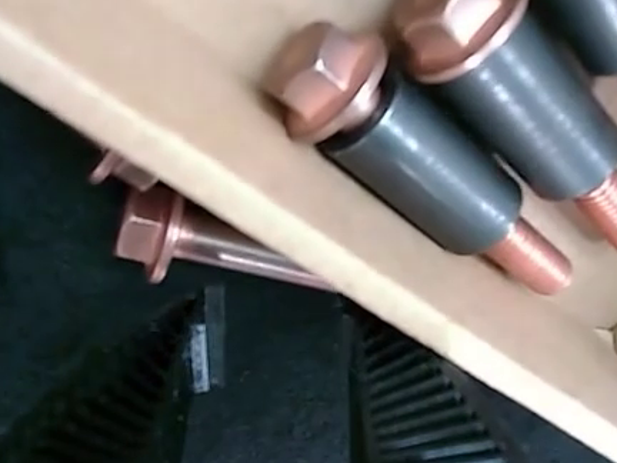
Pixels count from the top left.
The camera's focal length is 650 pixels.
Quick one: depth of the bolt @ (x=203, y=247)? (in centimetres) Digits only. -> 12.5
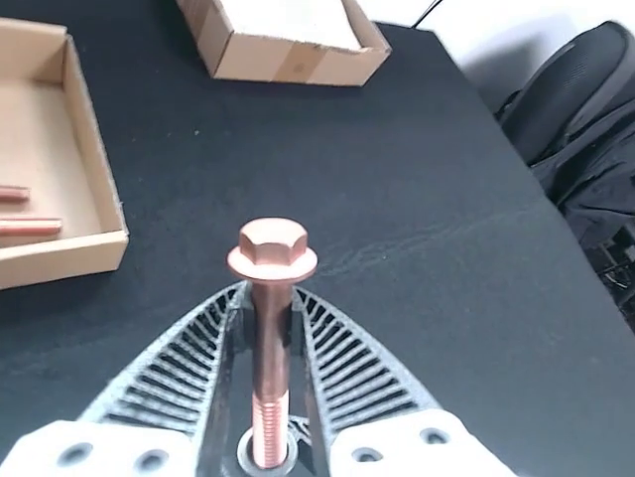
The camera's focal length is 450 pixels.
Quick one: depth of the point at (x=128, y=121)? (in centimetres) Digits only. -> 33.0
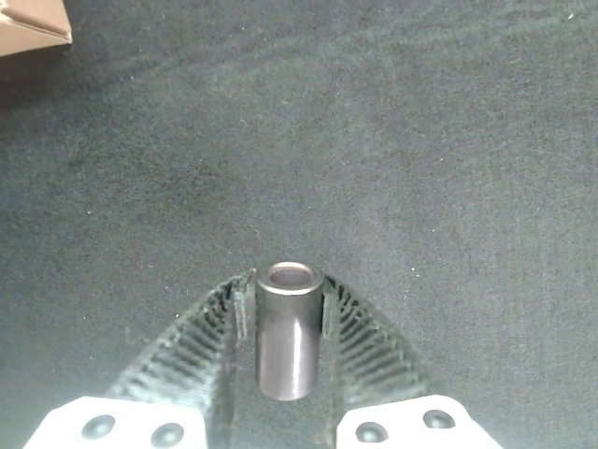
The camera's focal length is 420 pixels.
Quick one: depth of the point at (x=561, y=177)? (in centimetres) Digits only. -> 18.6
